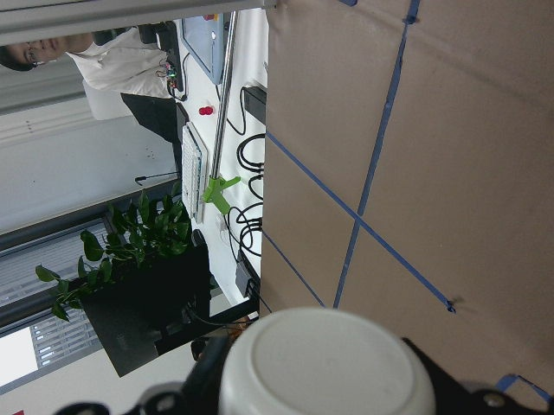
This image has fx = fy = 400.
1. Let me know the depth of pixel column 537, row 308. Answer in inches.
roughly 13.9 in
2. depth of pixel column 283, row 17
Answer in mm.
roughly 524 mm
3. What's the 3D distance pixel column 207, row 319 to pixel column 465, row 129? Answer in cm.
roughly 99.9 cm
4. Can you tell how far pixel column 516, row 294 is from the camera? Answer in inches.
roughly 14.5 in
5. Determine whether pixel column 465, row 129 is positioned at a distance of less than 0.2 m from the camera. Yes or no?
no
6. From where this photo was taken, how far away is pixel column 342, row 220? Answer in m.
roughly 0.571 m
